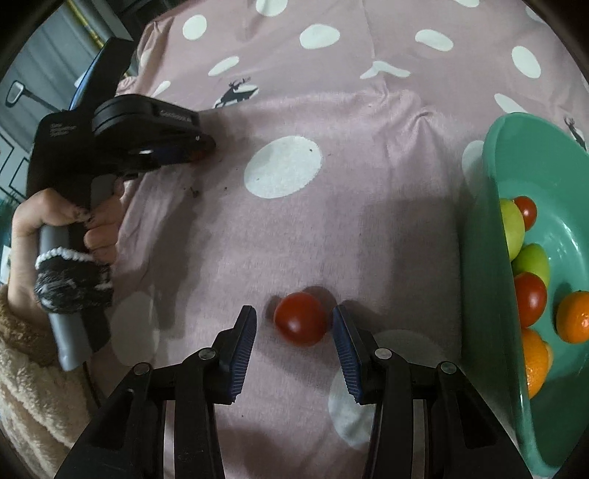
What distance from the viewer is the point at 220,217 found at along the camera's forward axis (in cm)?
17.6

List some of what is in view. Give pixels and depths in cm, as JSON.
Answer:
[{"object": "green bowl", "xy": [486, 280], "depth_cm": 5.9}]

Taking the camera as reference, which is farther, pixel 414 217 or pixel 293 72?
pixel 293 72

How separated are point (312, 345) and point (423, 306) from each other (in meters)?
0.06

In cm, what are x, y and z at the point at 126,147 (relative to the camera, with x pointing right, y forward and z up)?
(-9.8, 9.5, 6.2)

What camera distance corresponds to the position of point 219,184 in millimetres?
192

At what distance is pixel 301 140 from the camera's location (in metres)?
0.19

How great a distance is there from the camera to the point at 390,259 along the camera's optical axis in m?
0.12

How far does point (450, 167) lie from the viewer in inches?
4.62

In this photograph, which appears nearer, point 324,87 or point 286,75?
point 324,87

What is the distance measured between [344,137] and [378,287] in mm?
133

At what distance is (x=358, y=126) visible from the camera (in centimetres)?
16.8

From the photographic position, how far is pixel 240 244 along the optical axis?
0.528 feet

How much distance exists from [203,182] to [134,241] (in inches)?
3.69

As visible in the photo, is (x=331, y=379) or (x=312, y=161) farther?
(x=312, y=161)

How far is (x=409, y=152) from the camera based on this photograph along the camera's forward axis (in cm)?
13.7

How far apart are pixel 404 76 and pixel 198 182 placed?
0.25m

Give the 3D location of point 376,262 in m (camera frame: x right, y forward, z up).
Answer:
(0.047, 0.122, -0.005)
